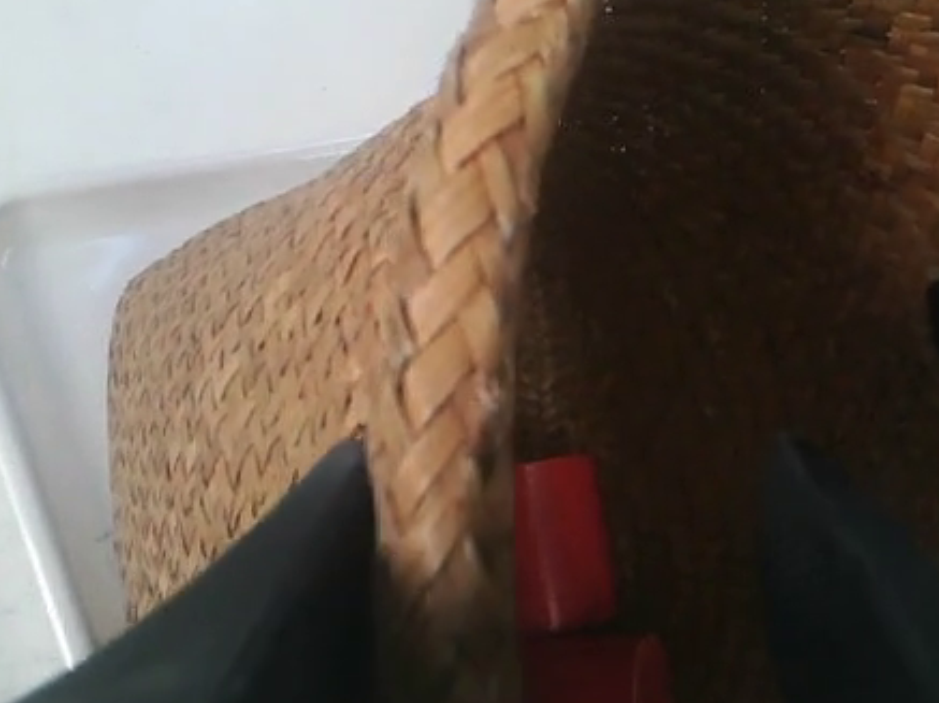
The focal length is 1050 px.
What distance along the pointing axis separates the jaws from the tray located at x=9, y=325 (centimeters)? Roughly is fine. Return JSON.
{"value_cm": 20}
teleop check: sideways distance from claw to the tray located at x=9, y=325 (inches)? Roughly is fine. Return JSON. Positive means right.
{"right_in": -7}
